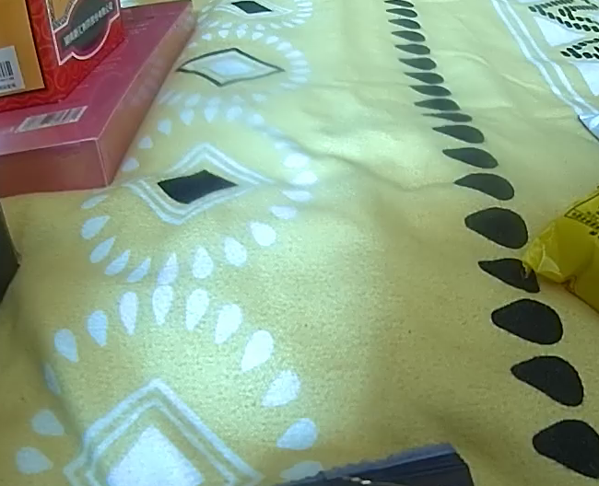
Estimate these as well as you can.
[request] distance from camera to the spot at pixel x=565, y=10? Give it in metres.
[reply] 0.326 metres
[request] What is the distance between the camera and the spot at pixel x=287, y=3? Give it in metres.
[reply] 0.302 metres
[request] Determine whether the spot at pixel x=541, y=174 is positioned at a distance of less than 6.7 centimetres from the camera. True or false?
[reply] False
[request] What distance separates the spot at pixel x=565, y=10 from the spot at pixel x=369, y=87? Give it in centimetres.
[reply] 21.7 centimetres
